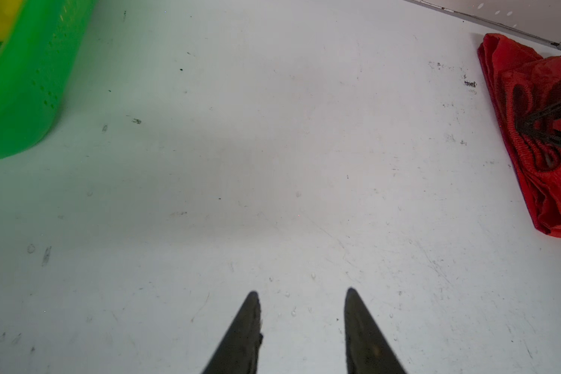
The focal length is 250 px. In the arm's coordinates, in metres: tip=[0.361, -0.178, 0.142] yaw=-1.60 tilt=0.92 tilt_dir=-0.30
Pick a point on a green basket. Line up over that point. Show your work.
Green basket: at (4, 80)
Spot straight below the gripper: (247, 287)
Offset right in the picture ≈ -0.134 m
Offset up in the picture ≈ 0.088 m
Picture right, in the arm's axes = (cos(yaw), sin(yaw)) = (cos(-1.60), sin(-1.60)) = (-0.029, -1.000)
Picture up, in the arm's axes = (-sin(yaw), cos(yaw)) = (1.000, -0.029)
Move = offset right · picture right + offset up · picture up = -0.134 · (-0.029, -1.000) + 0.088 · (1.000, -0.029) = (0.092, 0.131) m
New position = tip + move = (0.361, -0.178) + (0.092, 0.131) = (0.453, -0.047) m
Distance to move = √(0.092² + 0.131²) = 0.160 m
Lined up before the move (within 0.02 m)? 0.160 ≥ 0.02, so no
